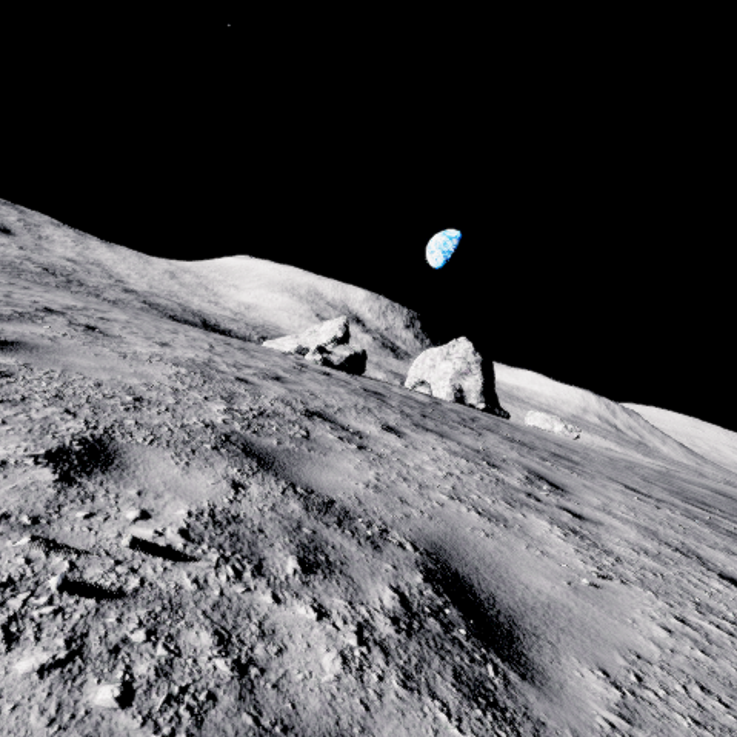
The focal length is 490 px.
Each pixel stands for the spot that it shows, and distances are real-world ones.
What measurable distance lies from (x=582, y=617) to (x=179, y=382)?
397 cm

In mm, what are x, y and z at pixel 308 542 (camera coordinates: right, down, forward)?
(-279, 815, 2262)

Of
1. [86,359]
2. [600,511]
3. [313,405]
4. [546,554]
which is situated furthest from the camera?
[313,405]

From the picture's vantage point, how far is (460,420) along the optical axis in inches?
433

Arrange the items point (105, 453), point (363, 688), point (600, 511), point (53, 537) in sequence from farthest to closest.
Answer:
point (600, 511) → point (105, 453) → point (53, 537) → point (363, 688)

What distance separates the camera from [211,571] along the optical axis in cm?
176

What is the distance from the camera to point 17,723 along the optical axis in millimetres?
984

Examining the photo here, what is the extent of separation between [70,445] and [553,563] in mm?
2864

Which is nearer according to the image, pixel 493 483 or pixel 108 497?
pixel 108 497

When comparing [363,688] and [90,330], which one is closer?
[363,688]

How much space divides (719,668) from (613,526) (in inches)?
90.5

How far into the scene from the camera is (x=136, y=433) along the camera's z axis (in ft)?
9.73

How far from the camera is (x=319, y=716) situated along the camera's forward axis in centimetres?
126

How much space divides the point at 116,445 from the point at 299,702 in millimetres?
1878

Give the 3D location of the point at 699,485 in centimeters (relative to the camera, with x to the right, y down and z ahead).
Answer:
(970, 348, 1453)

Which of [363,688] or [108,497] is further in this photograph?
[108,497]

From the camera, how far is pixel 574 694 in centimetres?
175

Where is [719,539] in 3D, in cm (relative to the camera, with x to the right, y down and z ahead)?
(391, 193, 552)

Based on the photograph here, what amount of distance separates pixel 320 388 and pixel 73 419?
17.7 ft

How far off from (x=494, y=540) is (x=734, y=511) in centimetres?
922

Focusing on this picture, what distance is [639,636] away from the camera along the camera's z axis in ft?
7.94

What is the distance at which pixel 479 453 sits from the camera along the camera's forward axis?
6400 mm

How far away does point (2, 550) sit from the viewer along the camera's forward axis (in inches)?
58.9
